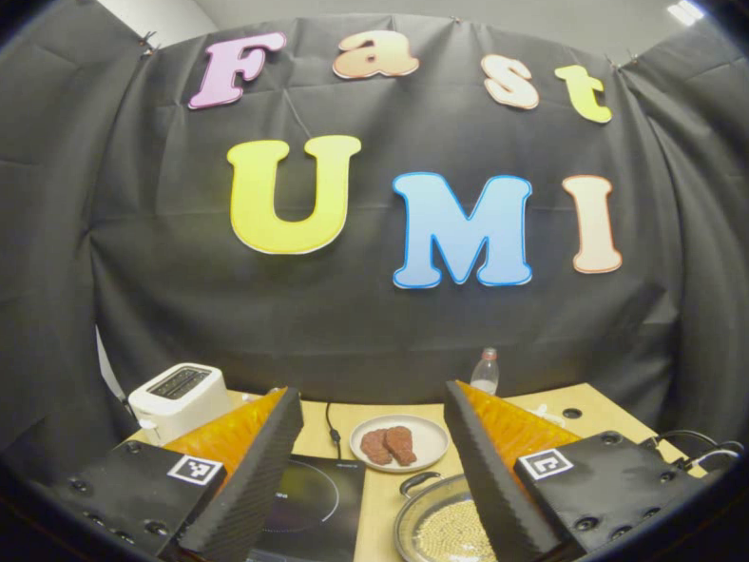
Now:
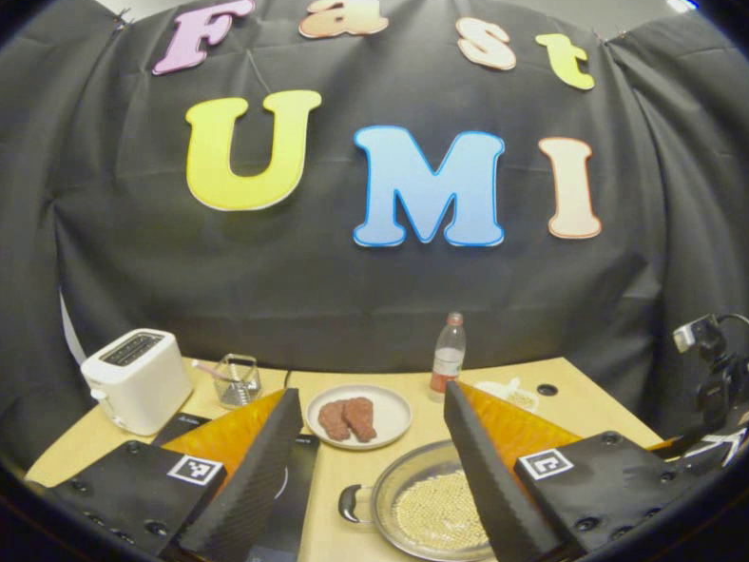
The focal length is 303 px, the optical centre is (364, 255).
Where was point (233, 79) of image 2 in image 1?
[272, 119]
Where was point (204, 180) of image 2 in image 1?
[249, 223]
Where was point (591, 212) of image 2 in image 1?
[612, 247]
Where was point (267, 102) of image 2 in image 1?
[308, 146]
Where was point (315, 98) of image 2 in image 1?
[354, 144]
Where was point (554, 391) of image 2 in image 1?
[578, 414]
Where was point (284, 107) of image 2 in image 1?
[326, 153]
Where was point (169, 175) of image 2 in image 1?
[212, 215]
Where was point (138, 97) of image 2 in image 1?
[175, 132]
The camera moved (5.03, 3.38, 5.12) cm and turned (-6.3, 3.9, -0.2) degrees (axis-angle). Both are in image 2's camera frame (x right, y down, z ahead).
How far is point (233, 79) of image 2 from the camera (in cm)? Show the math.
Match in image 1: (272, 119)
Lens distortion: too large to triangulate
Depth by eye ≈ 71.4 cm
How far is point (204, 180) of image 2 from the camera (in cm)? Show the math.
Match in image 1: (249, 223)
Lens distortion: too large to triangulate
Depth by eye ≈ 69.8 cm
